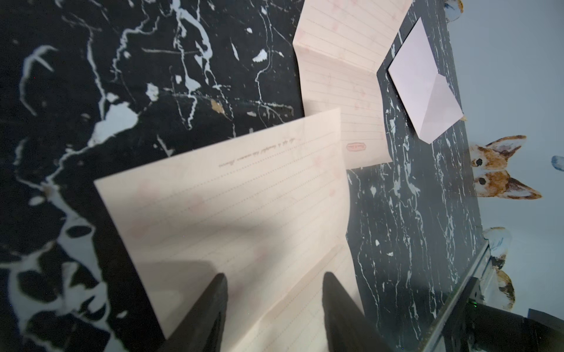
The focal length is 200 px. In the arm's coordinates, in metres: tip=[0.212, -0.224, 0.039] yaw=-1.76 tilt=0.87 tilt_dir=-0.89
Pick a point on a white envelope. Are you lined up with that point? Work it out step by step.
White envelope: pixel (429, 101)
Where the gripper would land if lowered straight down: (248, 268)
Gap right in the picture ≈ 0.350 m
Gap up in the picture ≈ 0.199 m
Picture right, in the arm's axes = (cos(yaw), sin(yaw)) = (cos(-1.76), sin(-1.76)) = (-0.188, -0.982)
Picture up, in the arm's axes = (-sin(yaw), cos(yaw)) = (0.982, -0.188)
Move = gap right · picture right + gap up · picture up = 0.350 · (-0.188, -0.982) + 0.199 · (0.982, -0.188) = (0.130, -0.381) m
Goal = tip + move = (0.212, -0.224) + (0.130, -0.381) = (0.342, -0.605) m
Distance to move = √(0.130² + (-0.381)²) = 0.403 m
Lined up (within 0.02 m)? 0.403 ≥ 0.02, so no
